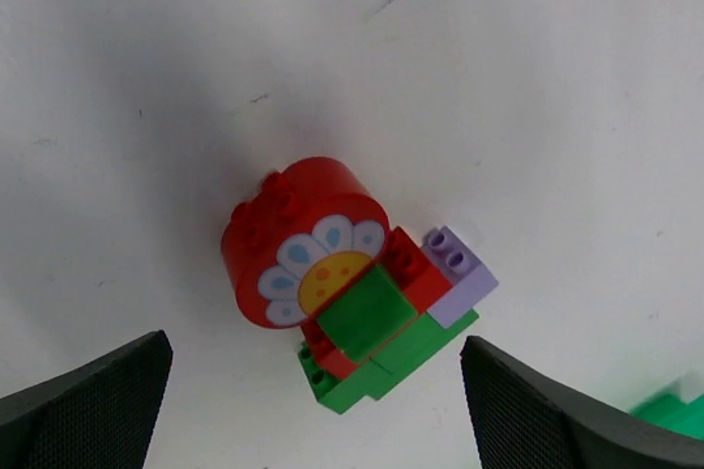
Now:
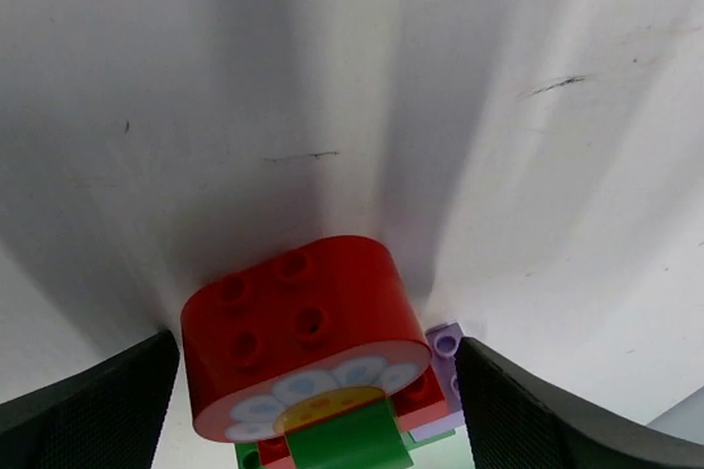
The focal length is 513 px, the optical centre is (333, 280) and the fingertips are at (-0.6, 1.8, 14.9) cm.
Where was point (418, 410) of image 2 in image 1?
[418, 281]
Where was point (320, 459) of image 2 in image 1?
[351, 334]
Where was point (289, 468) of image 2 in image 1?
[344, 367]
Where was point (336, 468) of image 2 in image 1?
[366, 339]
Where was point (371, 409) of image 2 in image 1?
[366, 275]
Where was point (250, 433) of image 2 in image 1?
[285, 315]
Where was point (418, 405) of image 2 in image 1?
[415, 276]
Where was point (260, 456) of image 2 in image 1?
[315, 359]
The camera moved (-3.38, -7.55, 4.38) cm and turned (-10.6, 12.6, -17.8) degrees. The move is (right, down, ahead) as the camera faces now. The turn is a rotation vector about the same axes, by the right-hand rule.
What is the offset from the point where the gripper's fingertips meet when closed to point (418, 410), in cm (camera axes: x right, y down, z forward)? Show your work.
Same point in image 1: (418, 281)
Lens distortion: small
Corrected for the turn = (418, 281) rotated by (10.6, -12.6, 17.8) degrees = (317, 195)
Disparity in y = 195 − 410 = -215 px
Pixels from centre = 195 − 280 = -85 px
Depth = (focal length × move down − pixels from centre × move ahead) ÷ disparity = (513 × (-7.55) − (-85) × 4.38) ÷ (-215) = (-3873.15 − (-372.3)) ÷ (-215) = -3500.85 ÷ (-215) = 16.3 cm
Right of the camera = (x − centre x) × depth ÷ focal length = (418 − 333) × 16.3 ÷ 513 = 2.7 cm
Down from the camera = (y − centre y) × depth ÷ focal length = (410 − 280) × 16.3 ÷ 513 = 4.1 cm
Offset = (right, down, depth) − fingertips = (2.7, 4.1, 16.3) − (-0.6, 1.8, 14.9) = (3.3, 2.3, 1.4) cm
Between the fingers? no
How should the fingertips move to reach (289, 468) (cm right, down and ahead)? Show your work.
Same point in image 1: (344, 367)
Lens distortion: small
Corrected for the turn = (344, 367) rotated by (10.6, -12.6, 17.8) degrees = (219, 255)
Disparity in y = 255 − 468 = -213 px
Pixels from centre = 255 − 280 = -25 px
Depth = (focal length × move down − pixels from centre × move ahead) ÷ disparity = (513 × (-7.55) − (-25) × 4.38) ÷ (-213) = (-3873.15 − (-109.5)) ÷ (-213) = -3763.65 ÷ (-213) = 17.7 cm
Right of the camera = (x − centre x) × depth ÷ focal length = (289 − 333) × 17.7 ÷ 513 = -1.5 cm
Down from the camera = (y − centre y) × depth ÷ focal length = (468 − 280) × 17.7 ÷ 513 = 6.5 cm
Offset = (right, down, depth) − fingertips = (-1.5, 6.5, 17.7) − (-0.6, 1.8, 14.9) = (-0.9, 4.7, 2.8) cm
Between the fingers? no
